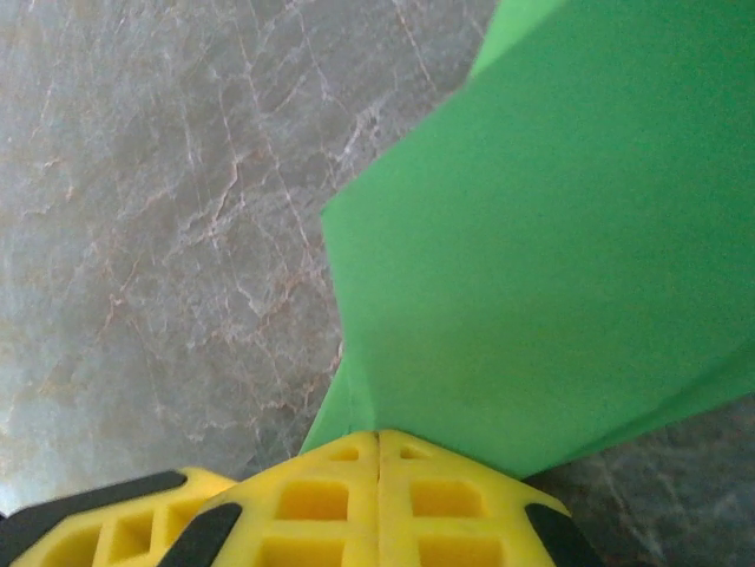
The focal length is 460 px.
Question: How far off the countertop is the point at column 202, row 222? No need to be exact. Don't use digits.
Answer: zero centimetres

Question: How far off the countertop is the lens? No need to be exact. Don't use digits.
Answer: seven centimetres

